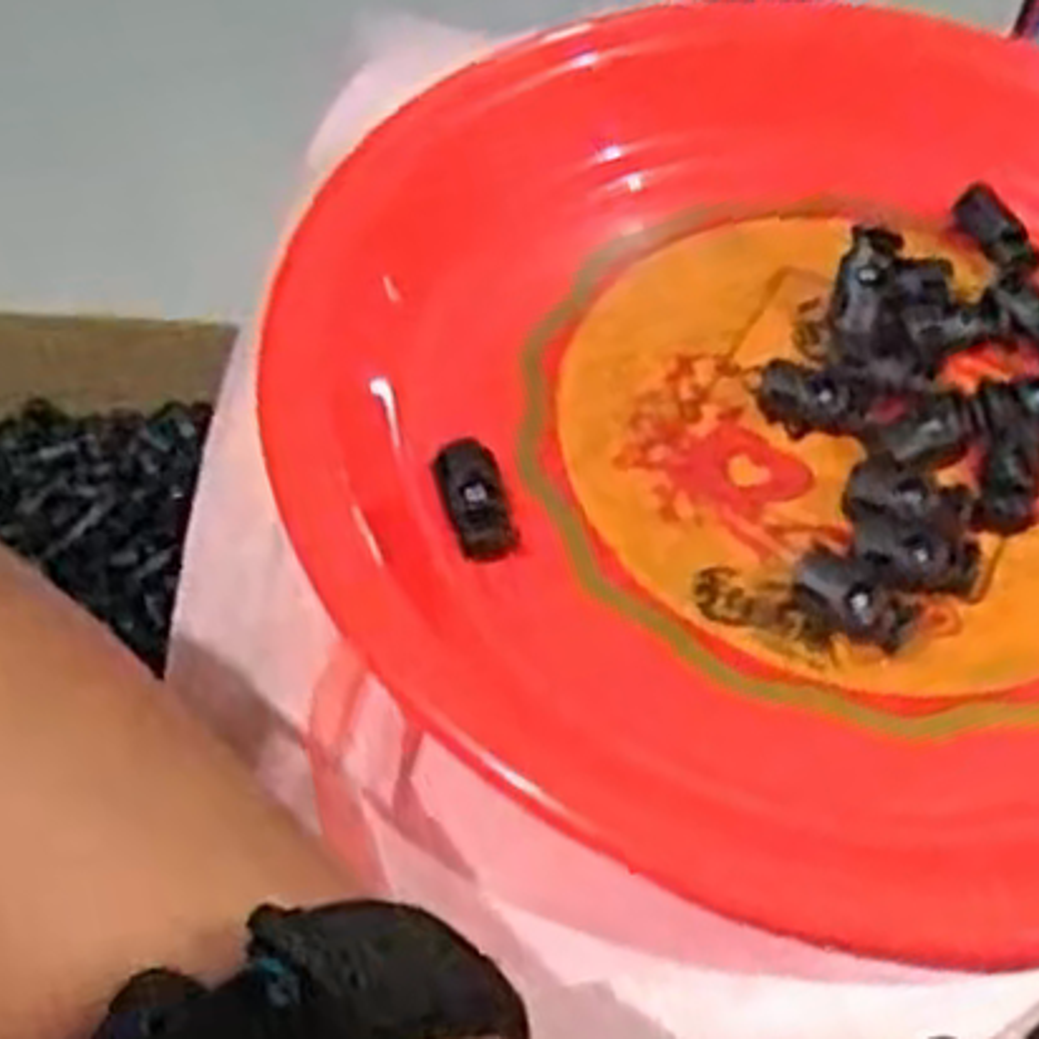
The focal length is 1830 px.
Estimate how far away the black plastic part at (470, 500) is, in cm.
38.5
